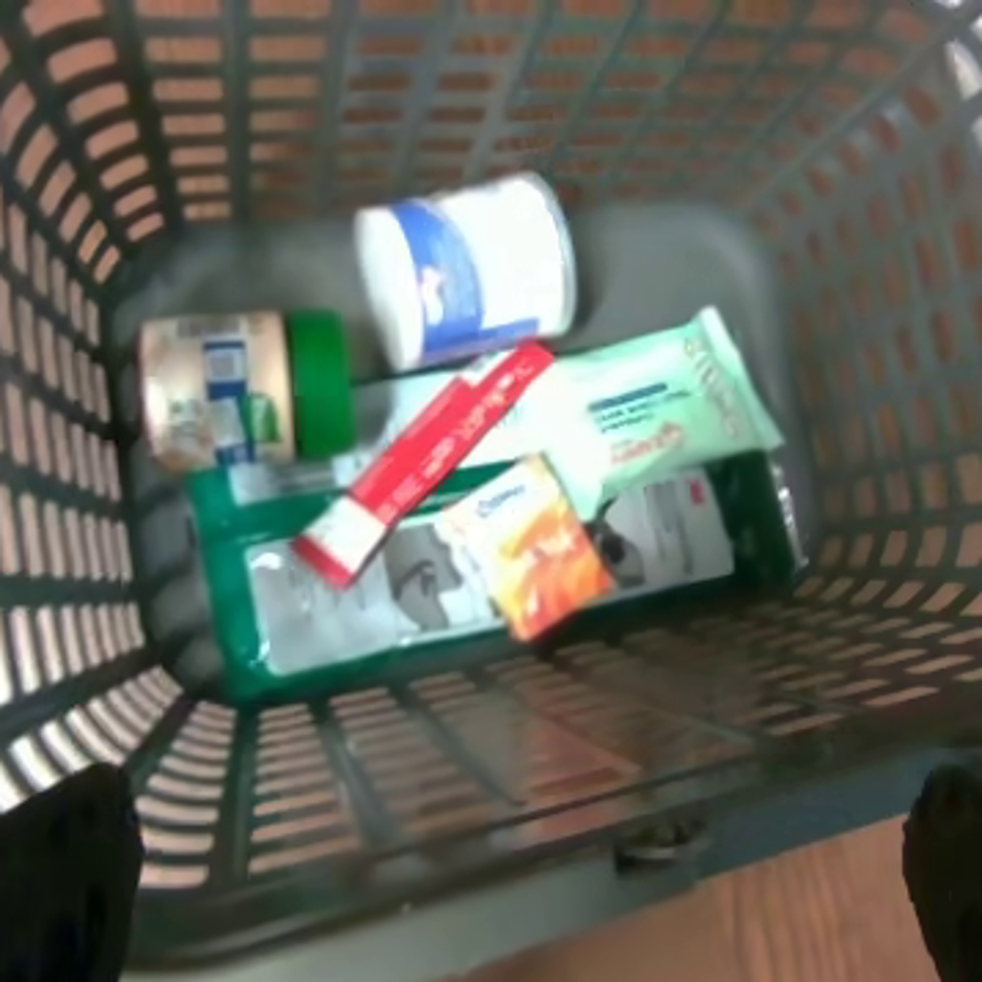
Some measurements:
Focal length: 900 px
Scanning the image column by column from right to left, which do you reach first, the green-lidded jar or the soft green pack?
The soft green pack.

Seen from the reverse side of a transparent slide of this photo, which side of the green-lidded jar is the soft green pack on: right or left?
Left.

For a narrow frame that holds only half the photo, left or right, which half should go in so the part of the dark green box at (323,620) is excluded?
Right.

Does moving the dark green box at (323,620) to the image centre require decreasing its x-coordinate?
No.

